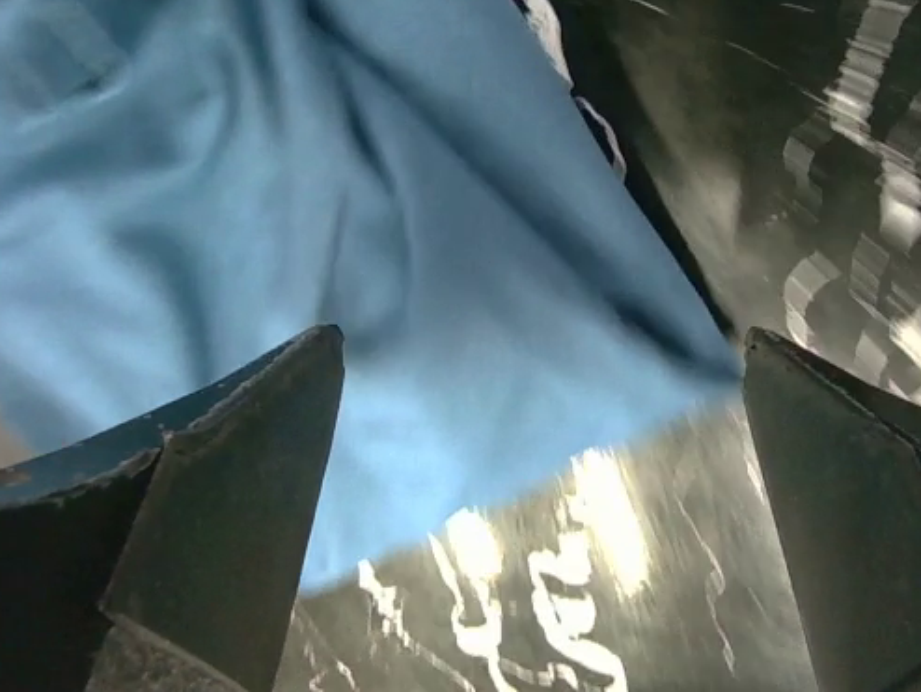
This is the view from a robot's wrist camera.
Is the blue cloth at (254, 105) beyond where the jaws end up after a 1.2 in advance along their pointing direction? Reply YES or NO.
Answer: YES
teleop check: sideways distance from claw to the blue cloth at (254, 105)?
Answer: Left: 6.3 cm
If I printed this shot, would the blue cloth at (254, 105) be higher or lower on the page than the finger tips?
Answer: Higher
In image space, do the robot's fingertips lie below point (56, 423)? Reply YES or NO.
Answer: NO
